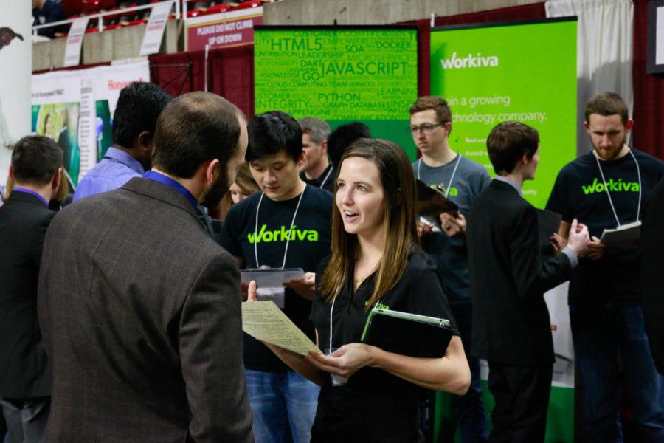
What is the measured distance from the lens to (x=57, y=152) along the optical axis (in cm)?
314

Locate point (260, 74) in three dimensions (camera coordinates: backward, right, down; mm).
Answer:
(-5262, -482, -980)

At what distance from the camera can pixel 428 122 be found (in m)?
4.27

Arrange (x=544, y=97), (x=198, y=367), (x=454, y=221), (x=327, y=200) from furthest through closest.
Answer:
1. (x=544, y=97)
2. (x=454, y=221)
3. (x=327, y=200)
4. (x=198, y=367)

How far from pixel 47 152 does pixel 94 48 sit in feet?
25.4

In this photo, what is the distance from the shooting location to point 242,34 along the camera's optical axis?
8.78m

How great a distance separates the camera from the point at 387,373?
78.2 inches

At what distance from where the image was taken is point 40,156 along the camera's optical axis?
121 inches

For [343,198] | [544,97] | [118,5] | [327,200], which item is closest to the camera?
[343,198]

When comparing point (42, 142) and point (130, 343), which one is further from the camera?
point (42, 142)

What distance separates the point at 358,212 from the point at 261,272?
60 centimetres

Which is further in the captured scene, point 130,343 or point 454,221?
point 454,221

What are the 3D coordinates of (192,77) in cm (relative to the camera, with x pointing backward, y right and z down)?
(-838, -148, -153)

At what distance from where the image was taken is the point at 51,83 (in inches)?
403

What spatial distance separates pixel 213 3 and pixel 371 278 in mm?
9193

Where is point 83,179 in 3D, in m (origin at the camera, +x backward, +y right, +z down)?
(-2.46, -0.78, -0.13)

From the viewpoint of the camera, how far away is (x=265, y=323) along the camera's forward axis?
1.96 m

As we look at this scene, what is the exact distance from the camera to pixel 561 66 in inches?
182

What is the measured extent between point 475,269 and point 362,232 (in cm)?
168

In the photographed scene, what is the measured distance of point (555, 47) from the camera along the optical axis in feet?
15.2

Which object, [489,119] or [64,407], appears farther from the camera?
[489,119]

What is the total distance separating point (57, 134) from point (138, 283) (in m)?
9.27

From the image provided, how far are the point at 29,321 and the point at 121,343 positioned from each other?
1.64 metres
